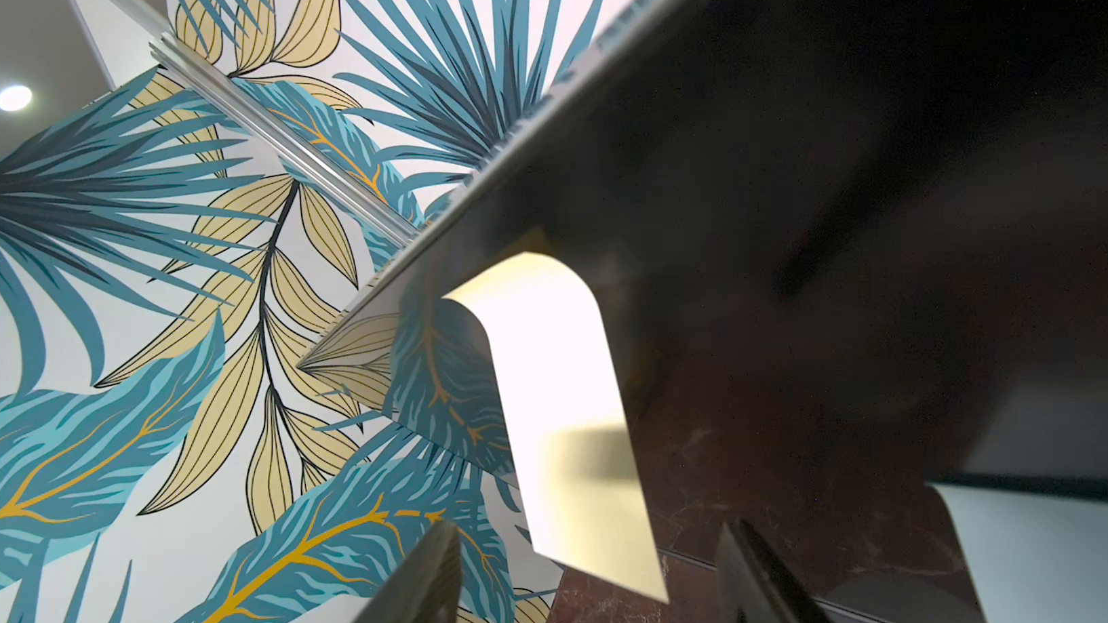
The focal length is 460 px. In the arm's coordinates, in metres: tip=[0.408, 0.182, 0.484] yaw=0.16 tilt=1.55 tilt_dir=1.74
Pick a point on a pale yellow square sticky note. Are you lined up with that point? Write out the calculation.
Pale yellow square sticky note: at (559, 375)
Going straight down, the gripper lands at: (617, 561)
Gap right in the image: about 0.009 m, ignoring height (the point only appears left of the landing spot because of the viewpoint)
Gap up in the image: about 0.026 m
Image right, in the arm's axes = (cos(yaw), sin(yaw)) = (cos(0.16), sin(0.16)) = (0.987, 0.159)
Image up, in the arm's axes = (-sin(yaw), cos(yaw)) = (-0.159, 0.987)
Move = gap right * image right + gap up * image up = 0.009 * (0.987, 0.159) + 0.026 * (-0.159, 0.987) = (0.005, 0.027) m
Target = tip + move = (0.408, 0.182) + (0.005, 0.027) = (0.413, 0.209) m
Length of the move = sqrt(0.005^2 + 0.027^2) = 0.027 m
Lined up (within 0.02 m)? 0.027 >= 0.02, so no
